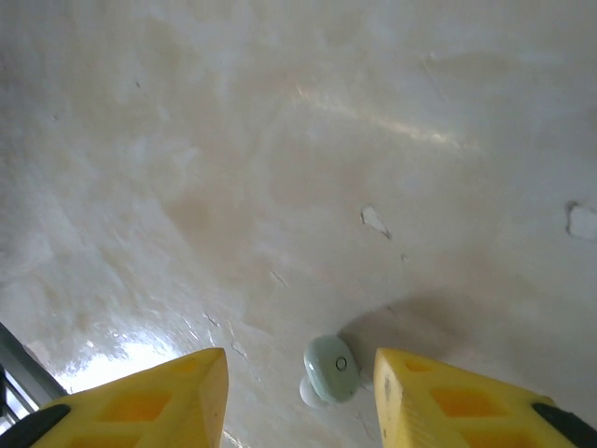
Along the direction of approach, how far does the loose earbud lie ahead of the tips in m? Format: JSON
Answer:
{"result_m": 0.016}
What left/right and up/down correction puts the loose earbud dead ahead of the jaws in m? Format: JSON Count right and down as positive.
Answer:
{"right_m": 0.009, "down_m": 0.018}
